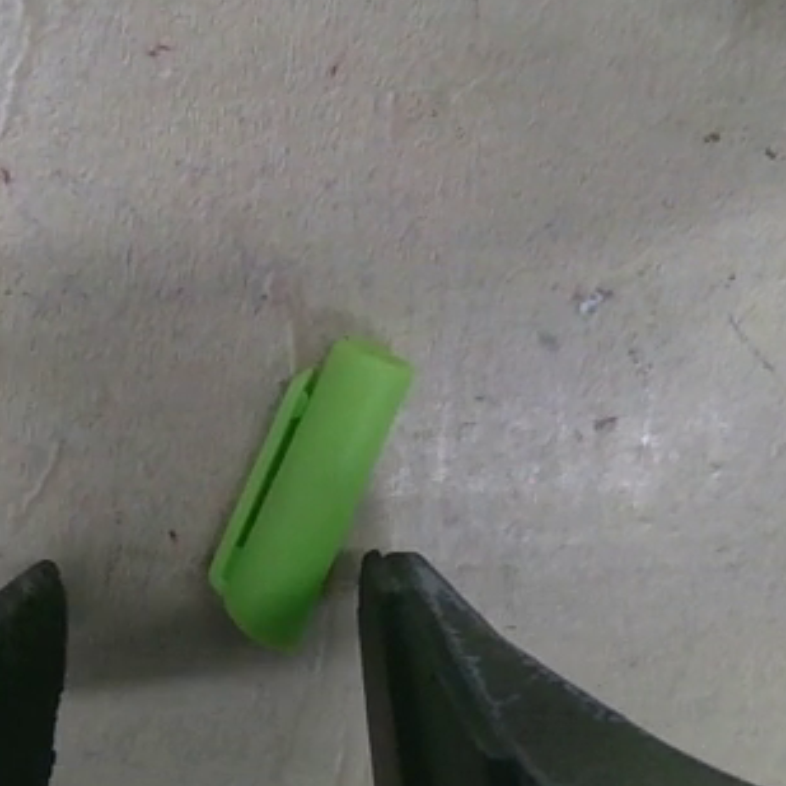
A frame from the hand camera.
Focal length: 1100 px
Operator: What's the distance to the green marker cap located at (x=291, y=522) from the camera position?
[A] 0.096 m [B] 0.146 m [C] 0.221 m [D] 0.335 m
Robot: B
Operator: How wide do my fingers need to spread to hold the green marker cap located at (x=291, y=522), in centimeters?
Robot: 1.5 cm
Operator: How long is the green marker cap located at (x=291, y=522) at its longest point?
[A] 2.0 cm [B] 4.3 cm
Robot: B
